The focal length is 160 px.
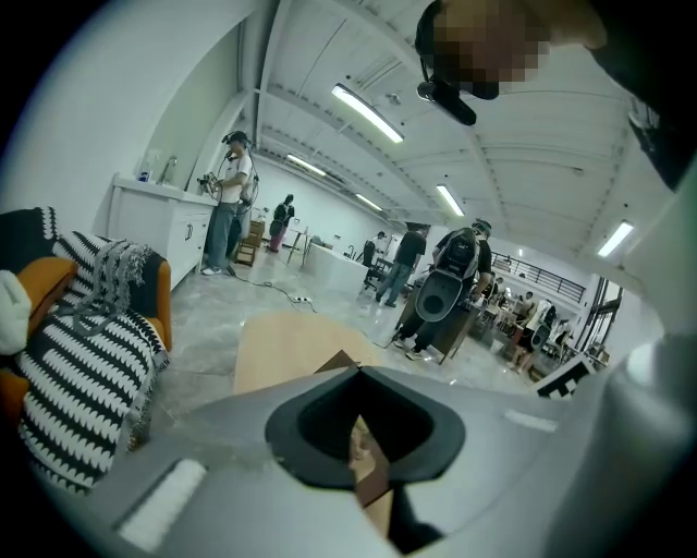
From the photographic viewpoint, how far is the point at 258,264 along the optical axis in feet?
8.08

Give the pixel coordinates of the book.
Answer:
(365, 451)

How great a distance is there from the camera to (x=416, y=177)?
121.90 inches

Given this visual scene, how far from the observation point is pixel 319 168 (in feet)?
12.90

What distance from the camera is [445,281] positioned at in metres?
1.26

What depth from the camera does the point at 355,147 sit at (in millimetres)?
2796

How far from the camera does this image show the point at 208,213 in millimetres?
1181

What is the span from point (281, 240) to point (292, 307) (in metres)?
2.71

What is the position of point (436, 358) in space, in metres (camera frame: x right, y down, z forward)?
(0.945, 0.857, 1.730)

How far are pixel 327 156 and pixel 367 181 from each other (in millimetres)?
1289

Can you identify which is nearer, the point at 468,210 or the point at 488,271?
the point at 488,271

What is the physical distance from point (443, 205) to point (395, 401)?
4.78m

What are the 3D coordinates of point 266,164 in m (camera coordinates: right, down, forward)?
(-2.448, -3.330, 3.609)

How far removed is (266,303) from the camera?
146.1 centimetres

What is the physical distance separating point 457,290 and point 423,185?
3230 millimetres

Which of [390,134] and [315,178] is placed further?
[315,178]

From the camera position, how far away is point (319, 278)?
2.90m

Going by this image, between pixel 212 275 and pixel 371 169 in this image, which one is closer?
pixel 212 275
